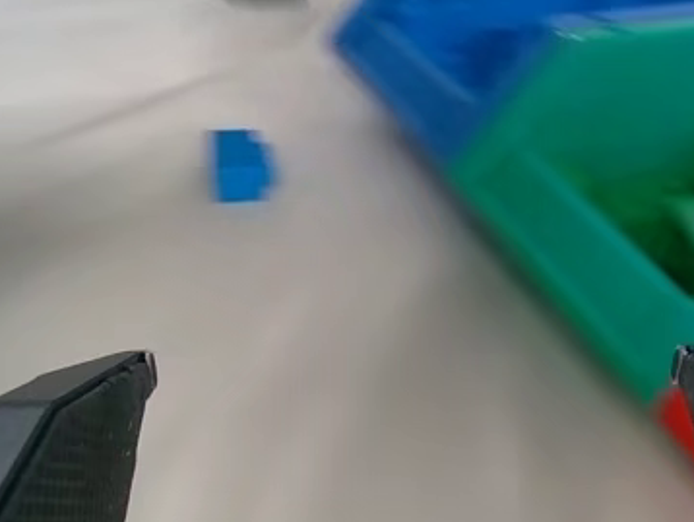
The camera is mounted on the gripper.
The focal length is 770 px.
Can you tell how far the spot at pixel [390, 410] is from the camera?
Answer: About 23.4 centimeters
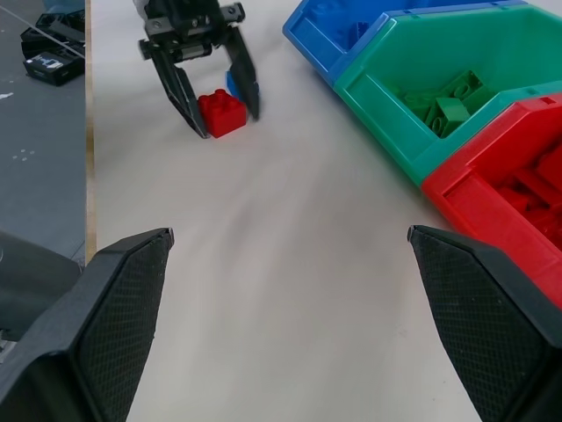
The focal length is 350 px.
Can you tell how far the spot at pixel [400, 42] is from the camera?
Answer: About 26.5 centimeters
